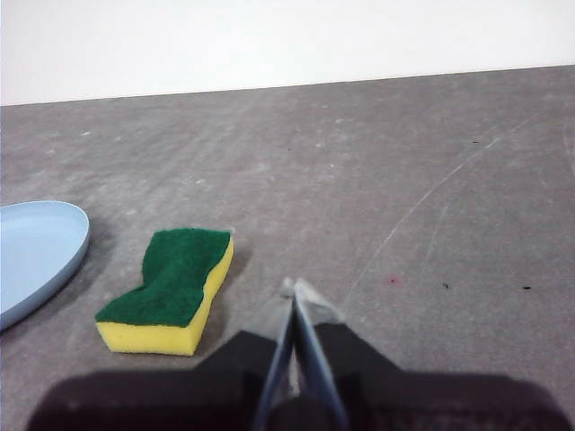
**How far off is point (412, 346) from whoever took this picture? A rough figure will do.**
253 mm

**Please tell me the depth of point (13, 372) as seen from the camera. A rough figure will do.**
275 mm

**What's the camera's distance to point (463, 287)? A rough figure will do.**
289 mm

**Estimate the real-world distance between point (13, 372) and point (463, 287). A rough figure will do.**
316 mm

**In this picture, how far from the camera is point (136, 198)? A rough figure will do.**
465 mm

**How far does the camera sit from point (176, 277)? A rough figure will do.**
290 mm

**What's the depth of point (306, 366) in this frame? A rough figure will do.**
106 mm

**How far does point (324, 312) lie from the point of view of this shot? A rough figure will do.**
107 mm

